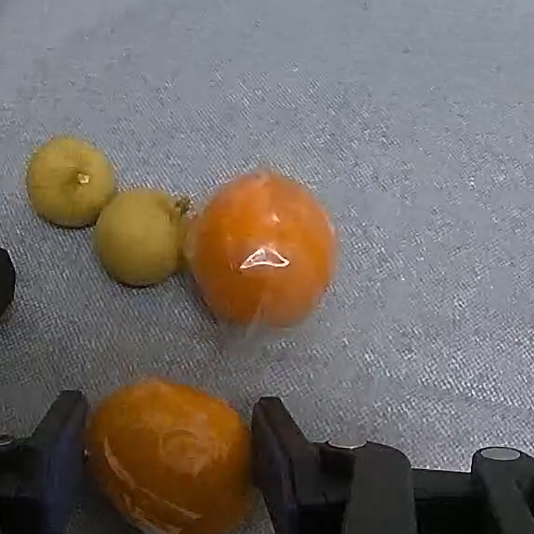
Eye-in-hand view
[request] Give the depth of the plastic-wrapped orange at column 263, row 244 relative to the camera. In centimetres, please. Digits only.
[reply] 16.6
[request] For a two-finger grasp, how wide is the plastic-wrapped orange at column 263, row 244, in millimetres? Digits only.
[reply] 38
